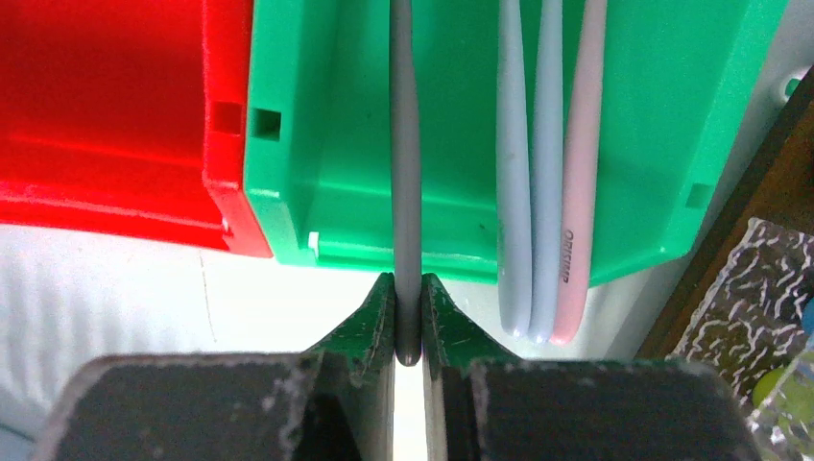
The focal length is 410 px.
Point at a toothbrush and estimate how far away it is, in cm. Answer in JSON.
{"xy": [586, 95], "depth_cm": 13.8}
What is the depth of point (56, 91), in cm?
15.7
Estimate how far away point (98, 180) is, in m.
0.140
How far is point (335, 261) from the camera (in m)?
0.148
